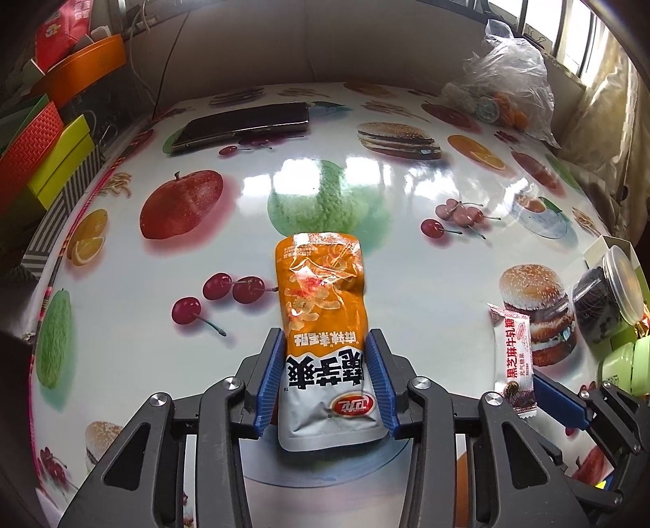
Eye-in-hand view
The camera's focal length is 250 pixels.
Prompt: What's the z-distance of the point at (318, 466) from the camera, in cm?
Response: 9.4

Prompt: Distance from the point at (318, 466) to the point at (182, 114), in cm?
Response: 45.7

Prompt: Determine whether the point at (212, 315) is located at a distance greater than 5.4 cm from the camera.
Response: Yep

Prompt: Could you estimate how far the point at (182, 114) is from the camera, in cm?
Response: 29.3

